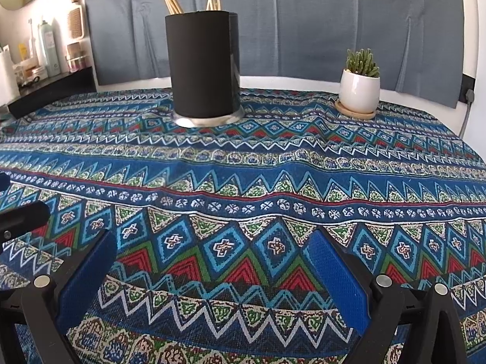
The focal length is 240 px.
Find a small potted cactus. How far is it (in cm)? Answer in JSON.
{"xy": [358, 97], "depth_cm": 33.5}
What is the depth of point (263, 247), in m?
0.154
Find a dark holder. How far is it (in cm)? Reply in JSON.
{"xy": [202, 40], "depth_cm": 28.0}
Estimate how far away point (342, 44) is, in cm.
46.9
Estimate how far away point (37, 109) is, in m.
0.517
